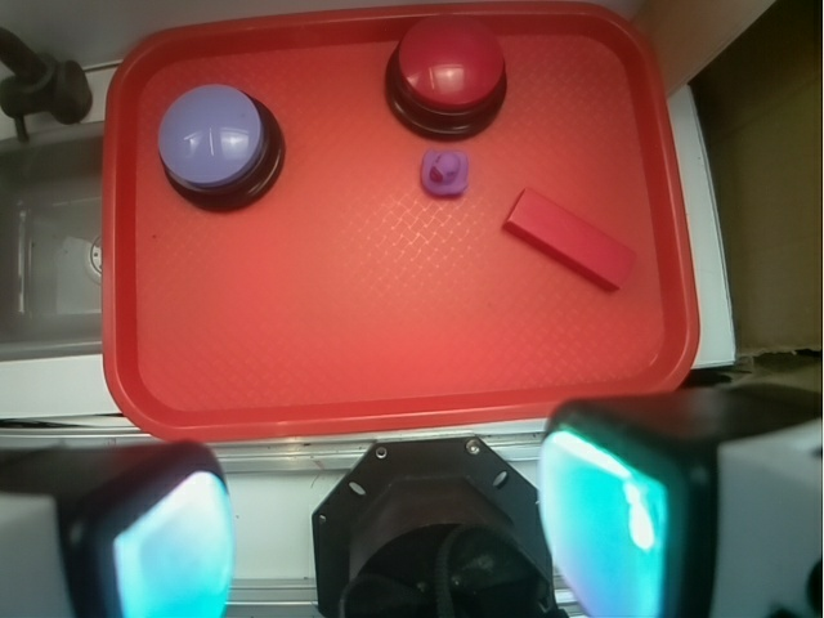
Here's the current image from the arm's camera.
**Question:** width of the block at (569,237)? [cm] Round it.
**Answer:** 3

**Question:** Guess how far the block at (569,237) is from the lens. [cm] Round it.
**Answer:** 29

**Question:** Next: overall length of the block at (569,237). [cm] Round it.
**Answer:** 10

